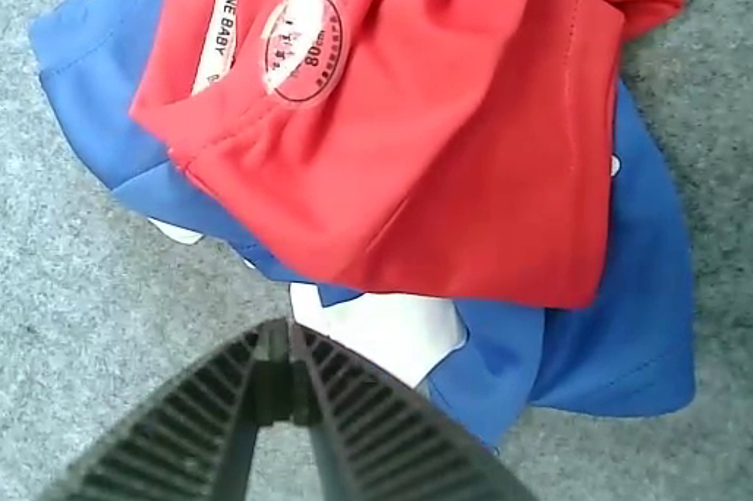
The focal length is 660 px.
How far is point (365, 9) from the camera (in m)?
0.196
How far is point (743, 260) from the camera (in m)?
0.257
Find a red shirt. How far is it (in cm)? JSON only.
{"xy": [418, 91], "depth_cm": 18.8}
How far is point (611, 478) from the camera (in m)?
0.260
